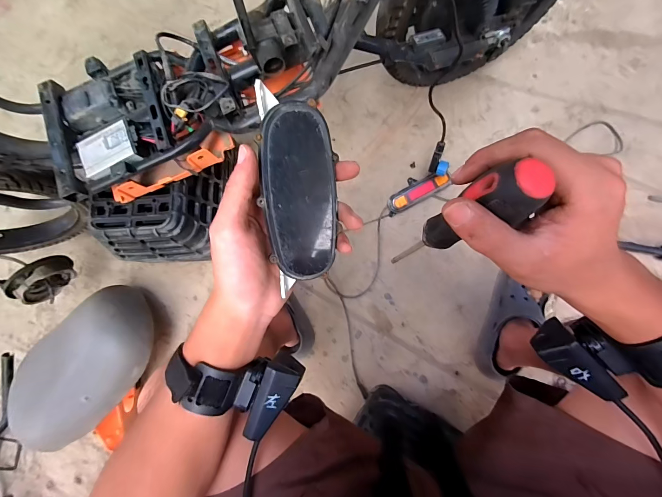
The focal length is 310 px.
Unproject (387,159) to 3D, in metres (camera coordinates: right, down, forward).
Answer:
(0.140, -0.219, 0.769)

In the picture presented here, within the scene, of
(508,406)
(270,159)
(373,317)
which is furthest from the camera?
(373,317)

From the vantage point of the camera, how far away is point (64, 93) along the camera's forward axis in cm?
56.9

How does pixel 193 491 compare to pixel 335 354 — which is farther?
pixel 335 354

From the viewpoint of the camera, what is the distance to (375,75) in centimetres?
79.9

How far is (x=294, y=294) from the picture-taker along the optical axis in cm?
76.1

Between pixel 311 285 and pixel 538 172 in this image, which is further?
pixel 311 285

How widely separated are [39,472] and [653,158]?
5.467 feet

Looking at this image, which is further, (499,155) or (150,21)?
(150,21)

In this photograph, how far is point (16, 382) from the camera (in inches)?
27.09

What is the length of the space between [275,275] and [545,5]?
78.8 centimetres

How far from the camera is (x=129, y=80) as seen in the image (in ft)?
1.921

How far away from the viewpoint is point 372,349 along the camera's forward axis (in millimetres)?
721

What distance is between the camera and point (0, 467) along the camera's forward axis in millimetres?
782

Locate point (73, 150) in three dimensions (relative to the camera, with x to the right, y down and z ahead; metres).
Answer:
(-0.447, -0.170, 0.538)

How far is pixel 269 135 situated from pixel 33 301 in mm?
810

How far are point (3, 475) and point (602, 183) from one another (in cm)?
130.6

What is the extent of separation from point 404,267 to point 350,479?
0.444m

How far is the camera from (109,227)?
23.39 inches

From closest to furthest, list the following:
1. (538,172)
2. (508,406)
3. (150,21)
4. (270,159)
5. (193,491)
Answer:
(538,172), (270,159), (193,491), (508,406), (150,21)

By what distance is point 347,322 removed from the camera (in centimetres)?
73.4

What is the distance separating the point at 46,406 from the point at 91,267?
0.371 metres

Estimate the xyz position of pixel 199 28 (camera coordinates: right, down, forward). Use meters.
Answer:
(-0.226, -0.378, 0.535)
